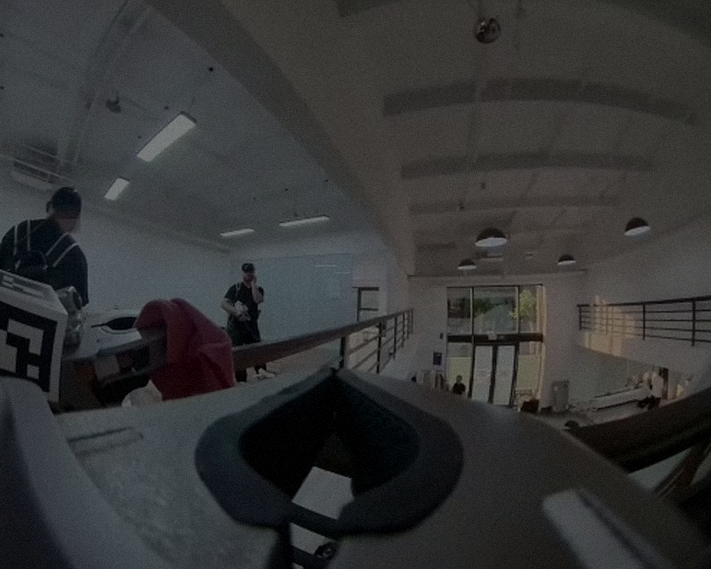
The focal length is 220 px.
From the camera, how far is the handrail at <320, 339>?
approx. 1.3 m
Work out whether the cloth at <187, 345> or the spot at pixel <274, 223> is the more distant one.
the spot at pixel <274, 223>
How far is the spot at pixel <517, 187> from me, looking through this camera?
approx. 3.9 m
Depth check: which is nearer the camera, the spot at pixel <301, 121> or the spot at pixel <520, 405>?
the spot at pixel <301, 121>
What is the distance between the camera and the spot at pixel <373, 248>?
approx. 5.3 m
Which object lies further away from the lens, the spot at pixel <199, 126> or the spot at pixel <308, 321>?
the spot at pixel <308, 321>
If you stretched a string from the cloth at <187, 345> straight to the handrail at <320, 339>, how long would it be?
approx. 1.2 m
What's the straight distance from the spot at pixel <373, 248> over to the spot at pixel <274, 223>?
approx. 3.0 m
